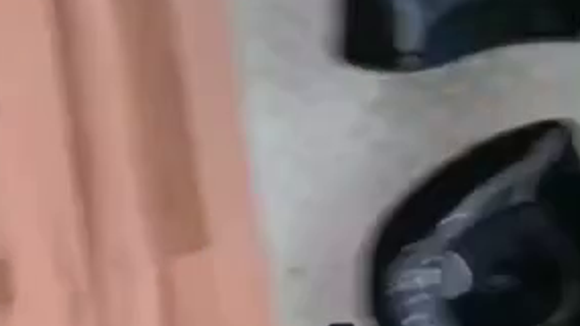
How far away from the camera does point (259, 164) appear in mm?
265

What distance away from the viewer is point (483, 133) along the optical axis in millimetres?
238

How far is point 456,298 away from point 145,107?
0.285 meters

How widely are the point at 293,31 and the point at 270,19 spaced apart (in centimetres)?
1.2

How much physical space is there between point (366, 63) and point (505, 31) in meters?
0.046

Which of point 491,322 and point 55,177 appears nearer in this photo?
point 491,322

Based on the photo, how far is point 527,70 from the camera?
0.237m

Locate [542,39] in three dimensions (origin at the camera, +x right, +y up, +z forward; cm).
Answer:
(8.1, 4.0, 20.8)

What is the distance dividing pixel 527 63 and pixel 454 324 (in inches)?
3.90

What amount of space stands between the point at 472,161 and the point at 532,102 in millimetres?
39

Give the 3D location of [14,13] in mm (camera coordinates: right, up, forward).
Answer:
(-181, 98, 489)

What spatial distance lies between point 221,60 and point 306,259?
213mm

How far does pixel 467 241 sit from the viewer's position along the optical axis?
218mm

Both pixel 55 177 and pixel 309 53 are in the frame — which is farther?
pixel 55 177

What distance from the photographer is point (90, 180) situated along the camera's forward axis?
1.476ft

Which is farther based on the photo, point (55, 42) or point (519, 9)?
point (55, 42)

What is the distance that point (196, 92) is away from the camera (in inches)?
17.15

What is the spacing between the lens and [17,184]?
46.7 cm

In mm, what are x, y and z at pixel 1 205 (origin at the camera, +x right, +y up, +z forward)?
(-188, -29, 468)

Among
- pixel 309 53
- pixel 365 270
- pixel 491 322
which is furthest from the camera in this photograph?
pixel 309 53

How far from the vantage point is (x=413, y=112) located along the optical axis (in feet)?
0.813

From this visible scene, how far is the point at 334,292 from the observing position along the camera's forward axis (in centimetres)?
24.5

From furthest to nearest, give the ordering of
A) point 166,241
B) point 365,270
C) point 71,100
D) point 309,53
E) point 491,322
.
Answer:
point 71,100, point 166,241, point 309,53, point 365,270, point 491,322
